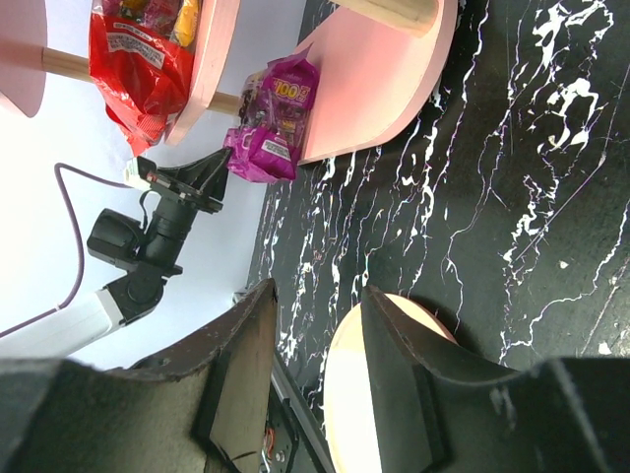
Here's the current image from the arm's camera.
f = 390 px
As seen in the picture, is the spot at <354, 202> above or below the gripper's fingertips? above
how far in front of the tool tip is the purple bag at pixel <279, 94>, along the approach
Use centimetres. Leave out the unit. 36.6
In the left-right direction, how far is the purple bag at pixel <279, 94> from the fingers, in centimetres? left: 4.6
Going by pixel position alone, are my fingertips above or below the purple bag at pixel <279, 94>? below
